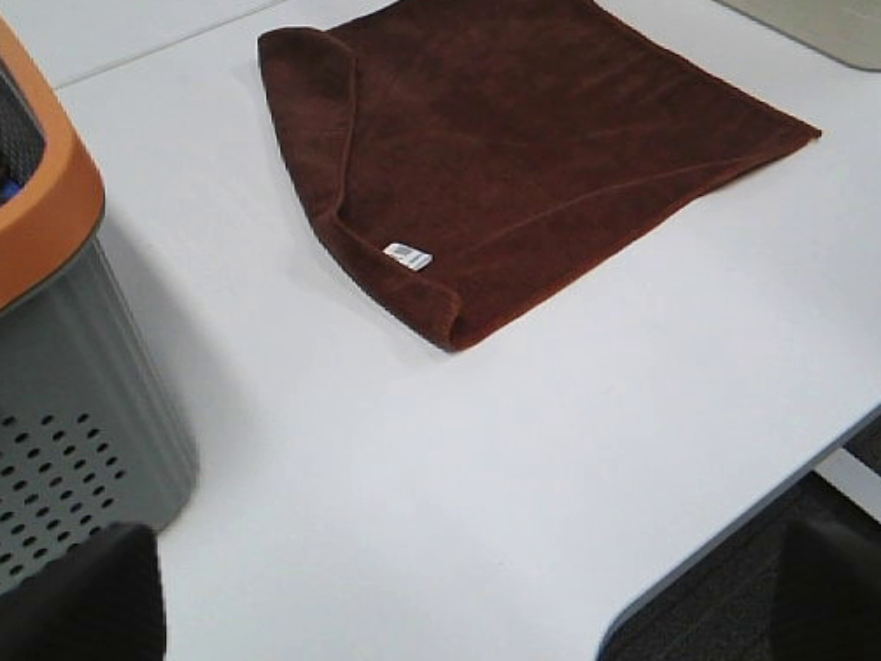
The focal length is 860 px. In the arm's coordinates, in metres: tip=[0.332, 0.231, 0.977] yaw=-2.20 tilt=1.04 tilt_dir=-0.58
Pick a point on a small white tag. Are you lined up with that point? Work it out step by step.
Small white tag: at (407, 255)
Going straight down, the gripper lands: below the picture
Gap right in the picture ≈ -0.052 m
Gap up in the picture ≈ 0.322 m
Picture right, in the arm's axes = (cos(yaw), sin(yaw)) = (cos(-2.20), sin(-2.20)) = (-0.589, -0.808)
Picture up, in the arm's axes = (-sin(yaw), cos(yaw)) = (0.808, -0.589)
Move = gap right × picture right + gap up × picture up = -0.052 × (-0.589, -0.808) + 0.322 × (0.808, -0.589) = (0.291, -0.148) m
Goal = tip + move = (0.332, 0.231) + (0.291, -0.148) = (0.623, 0.083) m
Length of the move = √(0.291² + (-0.148)²) = 0.326 m
Lined up (within 0.02 m)? 0.326 ≥ 0.02, so no
